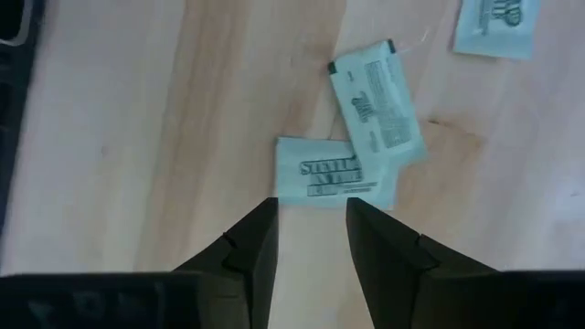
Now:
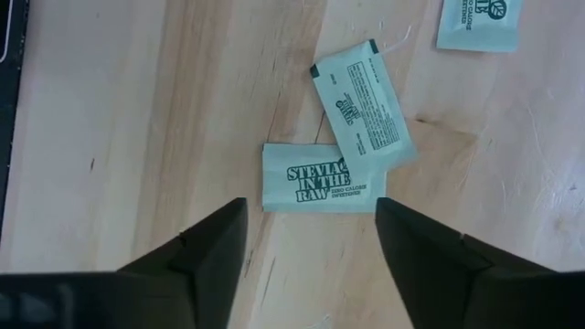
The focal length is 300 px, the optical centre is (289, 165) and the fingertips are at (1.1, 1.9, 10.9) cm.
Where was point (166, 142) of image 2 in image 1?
[180, 133]
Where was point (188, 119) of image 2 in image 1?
[204, 110]
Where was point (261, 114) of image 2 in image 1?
[277, 108]
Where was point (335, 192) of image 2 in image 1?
[347, 187]
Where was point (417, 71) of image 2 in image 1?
[432, 73]
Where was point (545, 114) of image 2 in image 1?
[551, 121]
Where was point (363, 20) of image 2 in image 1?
[383, 20]
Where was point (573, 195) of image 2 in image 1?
[574, 201]
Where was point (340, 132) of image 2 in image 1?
[354, 130]
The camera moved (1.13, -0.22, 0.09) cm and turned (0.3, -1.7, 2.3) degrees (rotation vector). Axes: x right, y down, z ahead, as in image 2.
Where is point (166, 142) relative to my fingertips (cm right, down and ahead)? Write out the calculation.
Same point in image 1: (180, 133)
Lens distortion: small
Without the rotation = (180, 133) rotated by (-0.3, 1.7, -2.3) degrees = (189, 139)
Parallax in x = 189 - 166 = 23 px
Pixels from centre = 189 - 289 = -100 px
Depth = (focal length * move right - pixels from centre * move ahead) / parallax = (300 * 1.13 - (-100) * 0.09) / 23 = (339 - (-9)) / 23 = 348 / 23 = 15.1 cm
Right of the camera = (x - centre x) * depth / focal length = (166 - 289) * 15.1 / 300 = -6.2 cm
Down from the camera = (y - centre y) * depth / focal length = (142 - 165) * 15.1 / 300 = -1.2 cm
From the fingertips = (right, down, depth) - fingertips = (-6.2, -1.2, 15.1) - (1.1, 1.9, 10.9) = (-7.3, -3.1, 4.2) cm
Between the fingers? no
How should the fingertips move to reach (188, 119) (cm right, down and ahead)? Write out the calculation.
Same point in image 1: (204, 110)
Lens distortion: small
Without the rotation = (204, 110) rotated by (-0.3, 1.7, -2.3) degrees = (212, 115)
Parallax in x = 212 - 188 = 24 px
Pixels from centre = 212 - 289 = -77 px
Depth = (focal length * move right - pixels from centre * move ahead) / parallax = (300 * 1.13 - (-77) * 0.09) / 24 = (339 - (-6.93)) / 24 = 345.93 / 24 = 14.4 cm
Right of the camera = (x - centre x) * depth / focal length = (188 - 289) * 14.4 / 300 = -4.8 cm
Down from the camera = (y - centre y) * depth / focal length = (119 - 165) * 14.4 / 300 = -2.2 cm
From the fingertips = (right, down, depth) - fingertips = (-4.8, -2.2, 14.4) - (1.1, 1.9, 10.9) = (-5.9, -4.1, 3.5) cm
Between the fingers? no
